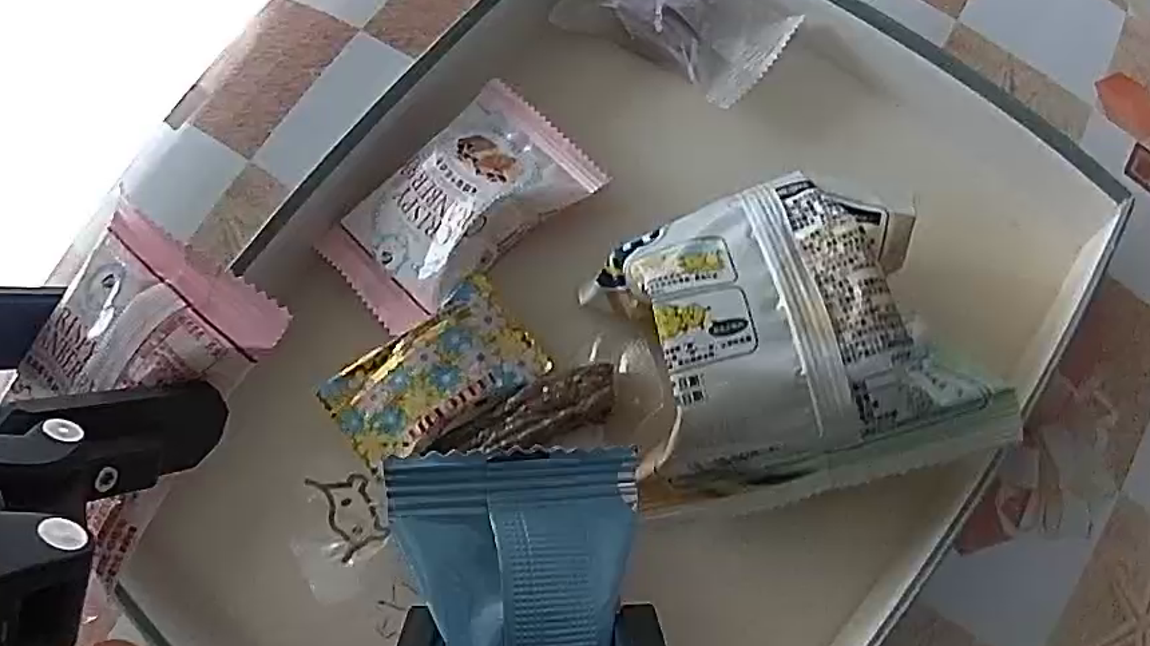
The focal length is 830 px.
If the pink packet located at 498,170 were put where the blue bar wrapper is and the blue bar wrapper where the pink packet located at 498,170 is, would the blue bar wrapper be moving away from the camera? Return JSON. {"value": "yes"}
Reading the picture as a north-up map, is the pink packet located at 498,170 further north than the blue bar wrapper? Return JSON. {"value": "yes"}
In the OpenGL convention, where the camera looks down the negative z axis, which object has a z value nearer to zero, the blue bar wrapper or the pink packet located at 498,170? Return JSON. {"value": "the blue bar wrapper"}
